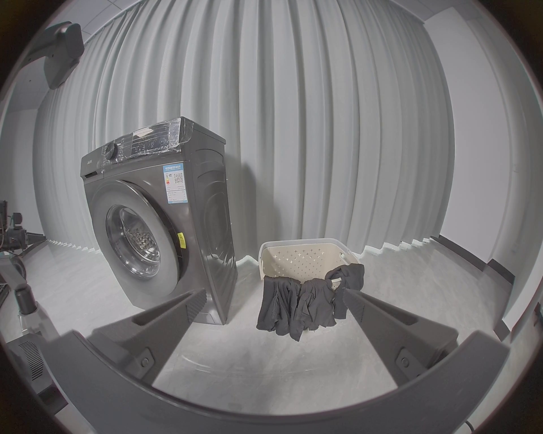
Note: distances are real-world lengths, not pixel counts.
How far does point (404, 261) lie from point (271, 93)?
1616 millimetres

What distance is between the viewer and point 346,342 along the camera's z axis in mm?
472

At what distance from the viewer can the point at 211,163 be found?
529mm

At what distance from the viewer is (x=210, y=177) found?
520 millimetres

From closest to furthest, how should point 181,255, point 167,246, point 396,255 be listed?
point 167,246
point 181,255
point 396,255

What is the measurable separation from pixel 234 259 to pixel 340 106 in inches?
47.42

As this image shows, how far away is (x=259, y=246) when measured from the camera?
102.1 cm

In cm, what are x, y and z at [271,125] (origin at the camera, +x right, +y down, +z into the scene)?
(0.1, -57.1, 83.1)

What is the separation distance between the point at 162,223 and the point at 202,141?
292 millimetres

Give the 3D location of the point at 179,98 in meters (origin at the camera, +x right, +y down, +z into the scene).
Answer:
(-0.619, -0.796, 0.714)

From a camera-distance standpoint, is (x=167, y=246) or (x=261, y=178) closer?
(x=167, y=246)

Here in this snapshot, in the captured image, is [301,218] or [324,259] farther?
[301,218]

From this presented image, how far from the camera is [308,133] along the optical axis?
0.847 meters

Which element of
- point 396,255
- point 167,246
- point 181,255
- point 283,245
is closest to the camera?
point 167,246

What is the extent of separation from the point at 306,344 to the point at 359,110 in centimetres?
141.5

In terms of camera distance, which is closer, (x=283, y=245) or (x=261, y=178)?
(x=283, y=245)

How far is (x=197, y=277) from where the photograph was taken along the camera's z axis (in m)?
0.465

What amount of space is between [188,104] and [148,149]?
0.652 metres

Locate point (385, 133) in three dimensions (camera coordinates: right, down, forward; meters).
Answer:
(0.864, -0.631, 0.848)

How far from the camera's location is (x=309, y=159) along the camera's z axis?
899mm

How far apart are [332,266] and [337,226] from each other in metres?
0.414

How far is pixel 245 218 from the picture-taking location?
101.8 centimetres

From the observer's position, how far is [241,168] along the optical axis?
91.5cm
